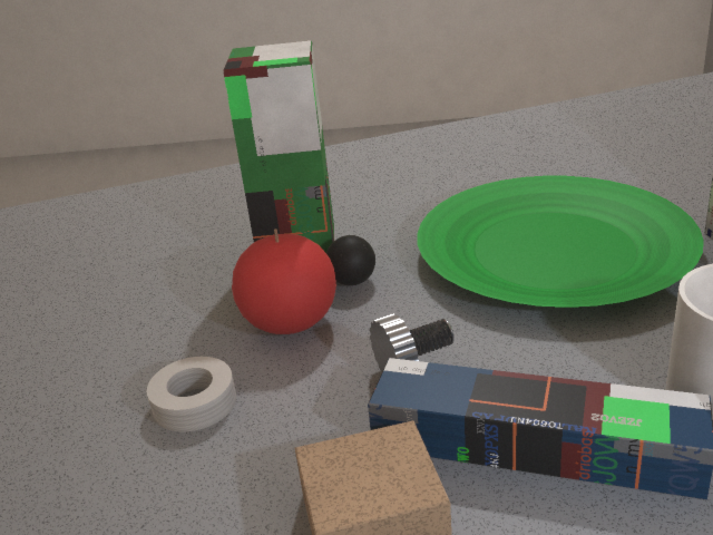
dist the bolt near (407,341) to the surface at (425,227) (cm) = 20.5
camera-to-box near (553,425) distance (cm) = 44.5
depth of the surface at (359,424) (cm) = 51.7
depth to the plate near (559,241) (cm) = 69.4
